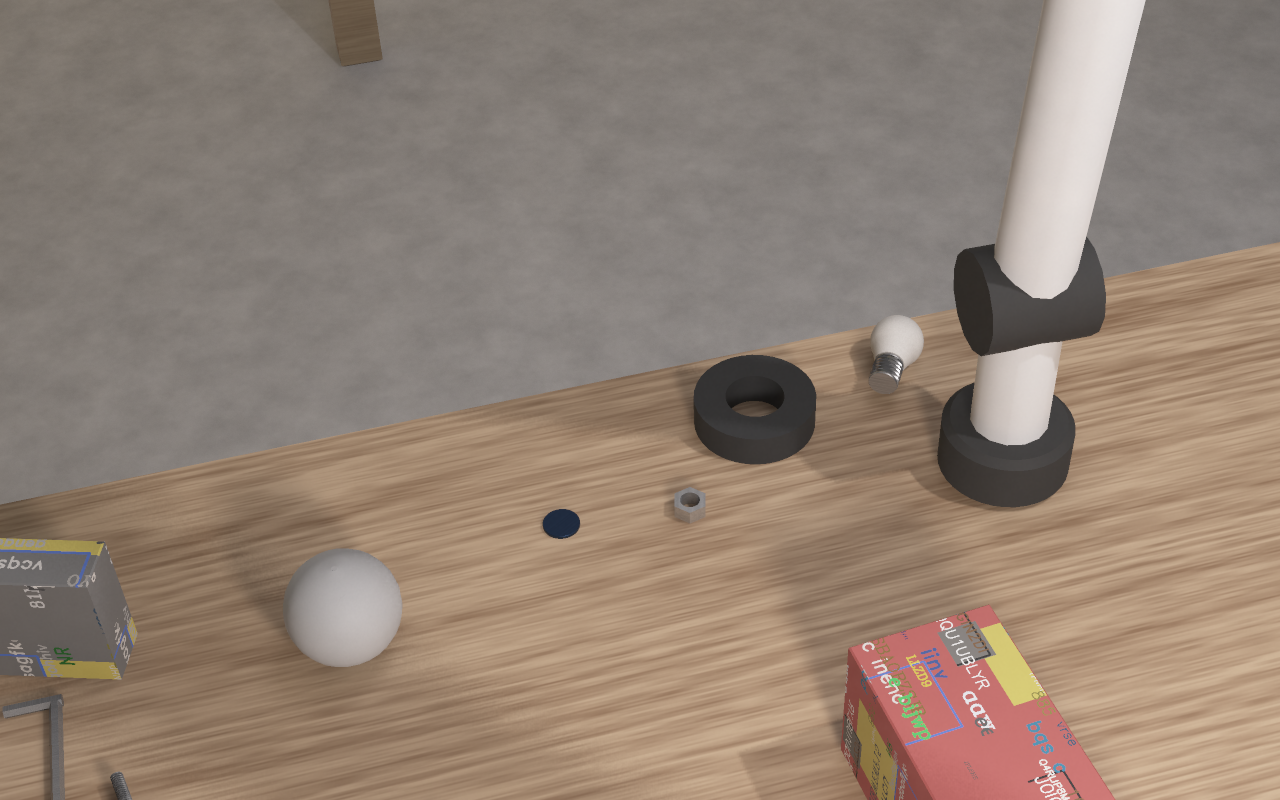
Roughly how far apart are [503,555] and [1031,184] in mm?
325

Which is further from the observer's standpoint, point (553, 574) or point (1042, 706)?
point (553, 574)

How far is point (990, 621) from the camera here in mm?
786

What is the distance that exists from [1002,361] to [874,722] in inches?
8.23

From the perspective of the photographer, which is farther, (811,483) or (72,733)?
(811,483)

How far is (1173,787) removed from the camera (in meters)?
0.811

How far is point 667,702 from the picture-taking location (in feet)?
2.801

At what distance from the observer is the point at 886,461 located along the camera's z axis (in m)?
0.963

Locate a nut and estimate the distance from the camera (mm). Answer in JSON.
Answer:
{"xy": [689, 498], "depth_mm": 943}

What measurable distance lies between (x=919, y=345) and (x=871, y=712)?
287mm

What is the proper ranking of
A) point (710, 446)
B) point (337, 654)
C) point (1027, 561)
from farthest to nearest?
point (710, 446)
point (1027, 561)
point (337, 654)

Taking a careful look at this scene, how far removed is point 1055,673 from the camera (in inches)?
33.80

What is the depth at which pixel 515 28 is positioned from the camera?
2457 mm

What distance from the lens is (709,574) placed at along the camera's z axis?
2.987 feet

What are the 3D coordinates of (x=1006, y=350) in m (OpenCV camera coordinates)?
(0.177, -0.024, 0.871)

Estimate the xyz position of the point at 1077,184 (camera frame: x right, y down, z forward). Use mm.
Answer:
(193, -95, 795)

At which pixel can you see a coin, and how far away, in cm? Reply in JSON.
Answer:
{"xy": [561, 523], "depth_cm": 93.6}

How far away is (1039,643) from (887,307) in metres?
1.167

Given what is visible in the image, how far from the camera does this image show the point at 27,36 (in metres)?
2.483
